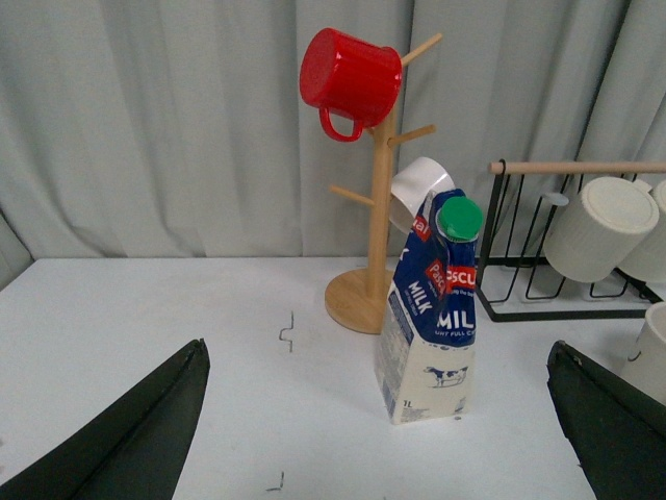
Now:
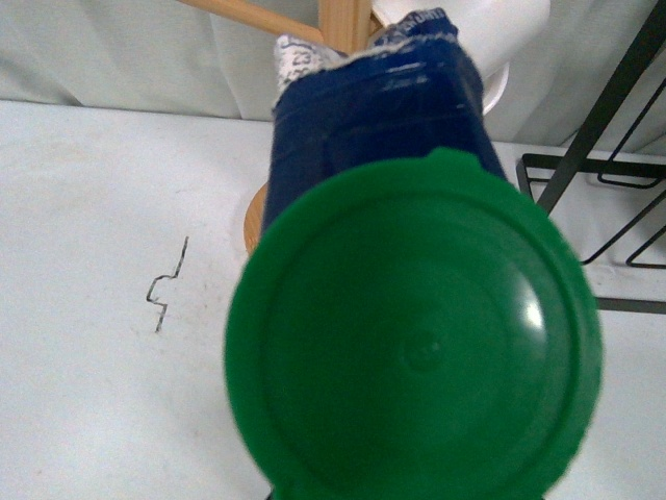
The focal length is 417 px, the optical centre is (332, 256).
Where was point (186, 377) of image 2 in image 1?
[313, 368]
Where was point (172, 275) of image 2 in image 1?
[289, 328]
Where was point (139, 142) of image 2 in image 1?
[248, 271]
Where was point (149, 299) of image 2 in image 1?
[281, 339]
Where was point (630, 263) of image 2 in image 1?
[527, 297]
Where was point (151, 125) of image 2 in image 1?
[251, 262]
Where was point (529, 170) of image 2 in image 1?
hidden
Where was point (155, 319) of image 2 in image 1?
[288, 347]
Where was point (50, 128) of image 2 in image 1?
[191, 268]
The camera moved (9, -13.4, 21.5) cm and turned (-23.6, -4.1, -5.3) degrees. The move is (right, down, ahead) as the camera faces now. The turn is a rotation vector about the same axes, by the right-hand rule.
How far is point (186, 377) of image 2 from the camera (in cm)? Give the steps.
In image 1: (313, 368)
Lens distortion: small
Corrected for the turn = (313, 368) rotated by (23.6, 4.1, 5.3) degrees = (341, 193)
Shift in y = 193 - 377 = -184 px
Pixels from centre = 193 - 256 = -63 px
Depth = (focal length * move down - pixels from centre * move ahead) / shift = (417 * (-13.4) - (-63) * 21.5) / (-184) = (-5587.8 - (-1354.5)) / (-184) = -4233.3 / (-184) = 23.0 cm
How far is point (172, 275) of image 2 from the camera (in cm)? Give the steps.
In image 1: (289, 328)
Lens distortion: small
Corrected for the turn = (289, 328) rotated by (23.6, 4.1, 5.3) degrees = (321, 151)
Shift in x = 321 - 172 = 149 px
Pixels from centre = 321 - 332 = -11 px
Depth = (focal length * move right - pixels from centre * move ahead) / shift = (417 * 9 - (-11) * 21.5) / 149 = (3753 - (-236.5)) / 149 = 3989.5 / 149 = 26.8 cm
